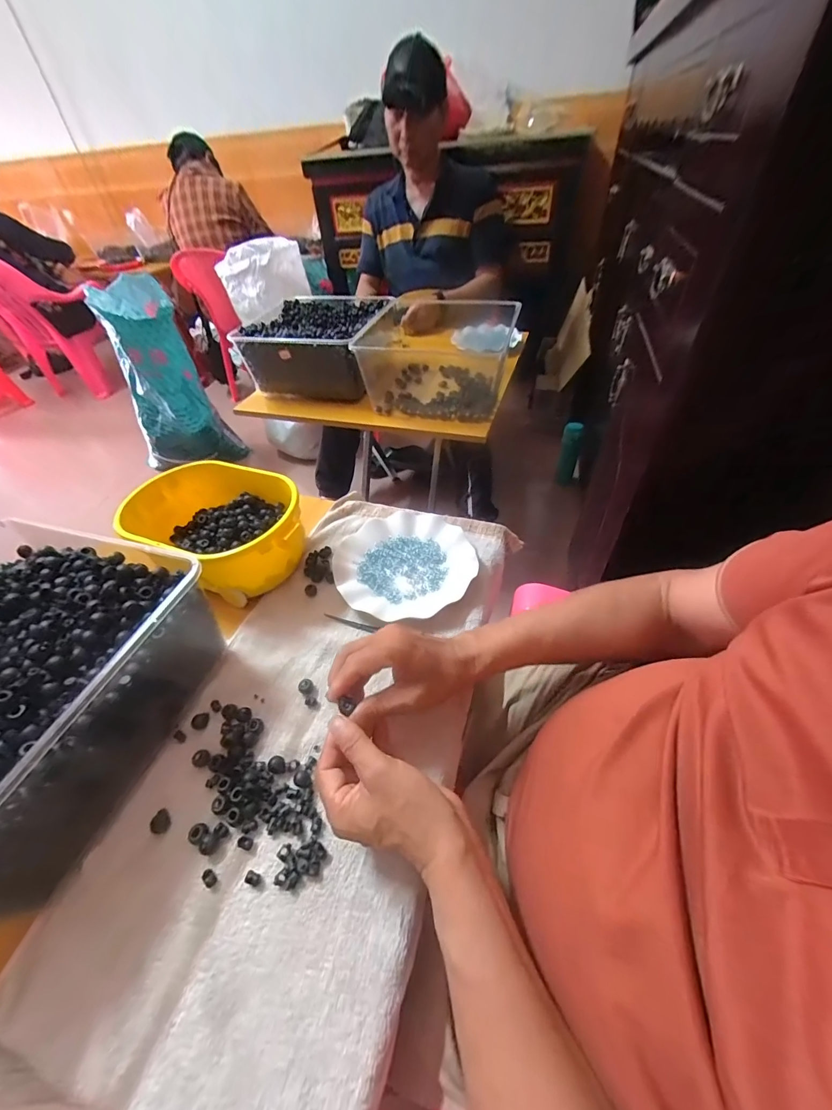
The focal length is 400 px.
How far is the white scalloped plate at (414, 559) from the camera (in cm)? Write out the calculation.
Opposite edges: (331, 566), (479, 566)
True size ≈ 20.2 cm
Size in the image = 479 - 331 = 148 px
Distance = focal length * true size / size in the image = 400 * 20.2 / 148 = 54.6 cm
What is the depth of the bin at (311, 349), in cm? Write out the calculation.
Opposite edges: (233, 342), (389, 301)
True size ≈ 38.9 cm
Size in the image = sqrt((389 - 233)^2 + (342 - 301)^2) = 161 px
Distance = focal length * true size / size in the image = 400 * 38.9 / 161 = 96.6 cm
